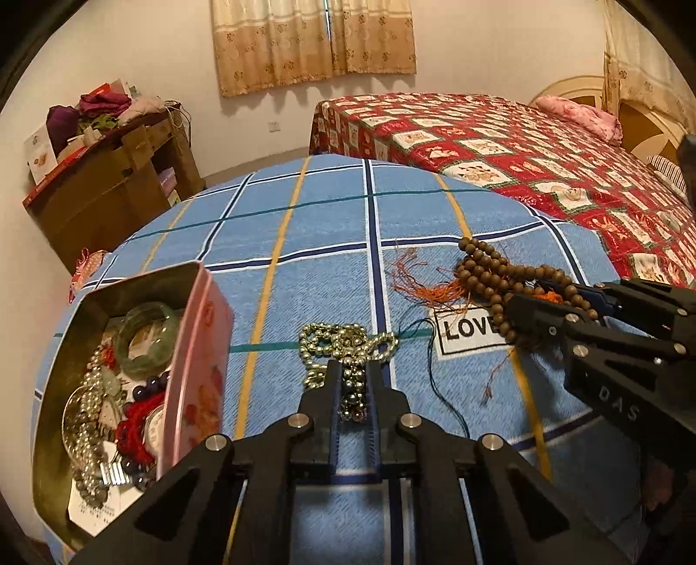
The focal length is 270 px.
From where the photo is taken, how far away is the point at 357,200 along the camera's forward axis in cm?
24.5

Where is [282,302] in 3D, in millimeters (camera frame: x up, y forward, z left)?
(-2, 178, 46)

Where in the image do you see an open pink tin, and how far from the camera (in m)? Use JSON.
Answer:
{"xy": [200, 348], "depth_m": 0.124}

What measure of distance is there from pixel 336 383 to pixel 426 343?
69 millimetres

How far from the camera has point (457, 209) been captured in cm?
22.0

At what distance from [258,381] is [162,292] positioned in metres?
0.102

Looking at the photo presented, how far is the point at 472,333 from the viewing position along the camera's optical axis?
0.149 meters

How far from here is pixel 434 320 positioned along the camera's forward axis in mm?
158

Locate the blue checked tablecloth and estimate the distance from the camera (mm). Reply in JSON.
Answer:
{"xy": [313, 244], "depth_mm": 211}

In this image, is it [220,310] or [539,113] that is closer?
[220,310]

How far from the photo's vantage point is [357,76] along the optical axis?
153.0 cm

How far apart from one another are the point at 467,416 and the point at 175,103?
2.160 meters

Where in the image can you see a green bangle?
(148, 339)

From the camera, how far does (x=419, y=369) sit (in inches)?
5.45

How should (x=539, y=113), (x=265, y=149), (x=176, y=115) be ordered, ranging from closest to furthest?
(x=539, y=113) → (x=176, y=115) → (x=265, y=149)

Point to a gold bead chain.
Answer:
(344, 343)

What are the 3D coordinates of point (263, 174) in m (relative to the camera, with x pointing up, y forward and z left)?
(0.167, 0.316, 0.117)

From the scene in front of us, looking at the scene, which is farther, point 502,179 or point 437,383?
point 502,179

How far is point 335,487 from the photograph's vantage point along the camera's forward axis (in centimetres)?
10.1

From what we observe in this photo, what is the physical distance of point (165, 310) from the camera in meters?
0.161

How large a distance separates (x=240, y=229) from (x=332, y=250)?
103 mm
